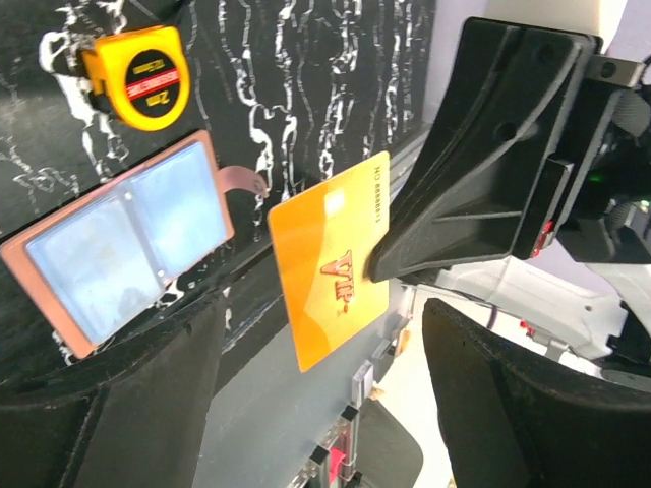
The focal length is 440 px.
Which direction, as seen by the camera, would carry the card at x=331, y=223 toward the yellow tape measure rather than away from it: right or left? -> left
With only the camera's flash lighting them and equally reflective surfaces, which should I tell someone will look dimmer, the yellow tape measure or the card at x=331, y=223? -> the yellow tape measure
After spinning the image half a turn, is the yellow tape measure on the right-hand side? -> yes
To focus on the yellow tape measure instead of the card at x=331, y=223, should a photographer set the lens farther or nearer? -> farther
